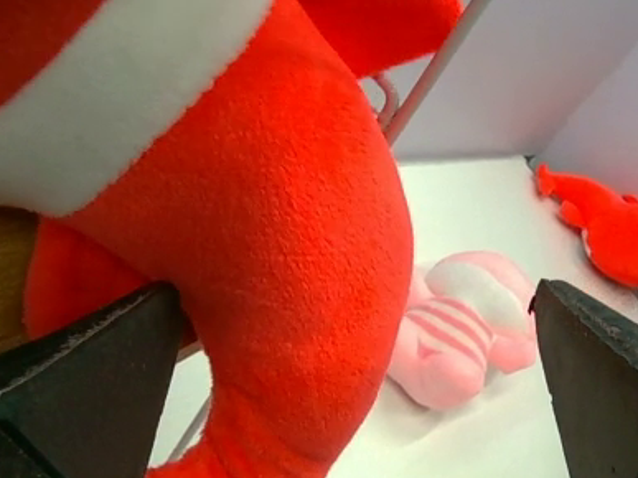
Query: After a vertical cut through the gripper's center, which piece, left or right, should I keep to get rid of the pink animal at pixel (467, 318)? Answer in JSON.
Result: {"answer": "left"}
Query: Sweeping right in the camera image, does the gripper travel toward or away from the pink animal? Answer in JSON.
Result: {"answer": "toward"}
